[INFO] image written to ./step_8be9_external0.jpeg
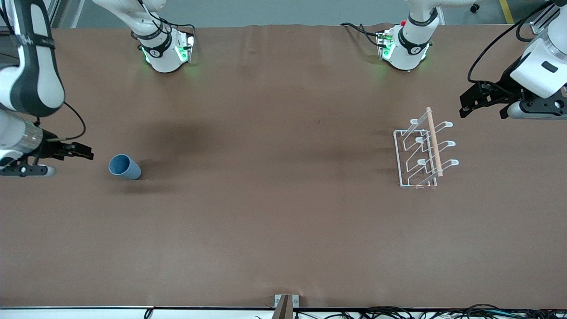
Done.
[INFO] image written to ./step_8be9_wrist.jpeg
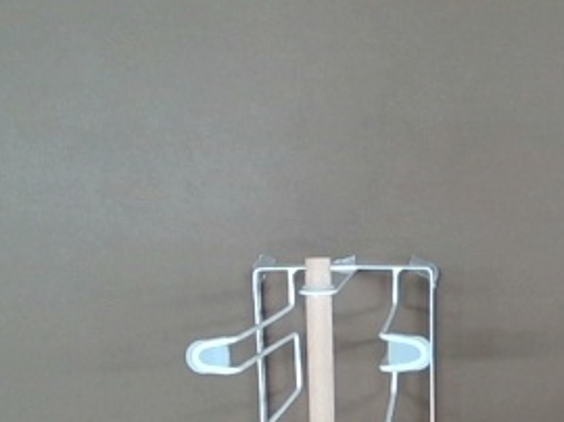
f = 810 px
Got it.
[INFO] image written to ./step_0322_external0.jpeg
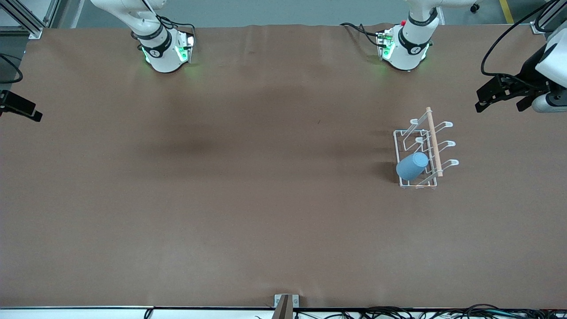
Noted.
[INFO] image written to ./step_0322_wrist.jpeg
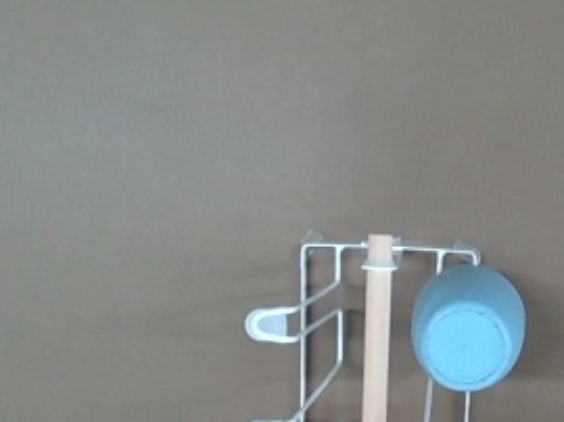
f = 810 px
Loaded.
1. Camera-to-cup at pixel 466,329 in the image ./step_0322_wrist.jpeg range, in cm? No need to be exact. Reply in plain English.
Roughly 45 centimeters from the viewpoint.
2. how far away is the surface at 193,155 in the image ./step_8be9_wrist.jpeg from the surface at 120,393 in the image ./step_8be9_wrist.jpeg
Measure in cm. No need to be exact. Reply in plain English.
I get 19 centimeters.
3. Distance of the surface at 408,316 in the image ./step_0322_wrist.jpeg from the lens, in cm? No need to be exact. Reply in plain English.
It's 61 centimeters away.
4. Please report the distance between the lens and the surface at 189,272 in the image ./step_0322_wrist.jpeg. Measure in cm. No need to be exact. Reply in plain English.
Approximately 64 centimeters.
